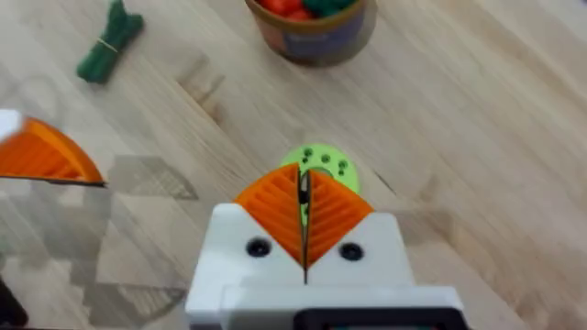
The image puts the surface at <534, 169> at a depth of 368 millimeters.
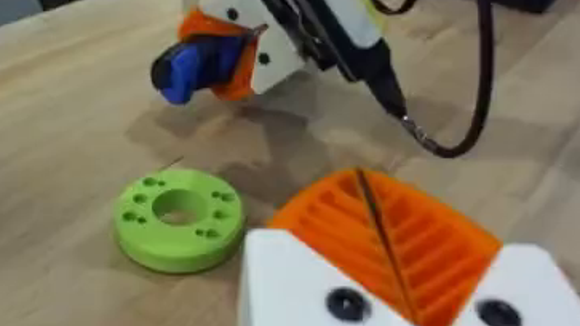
The image puts the surface at <190, 85> at a depth of 466 millimeters.
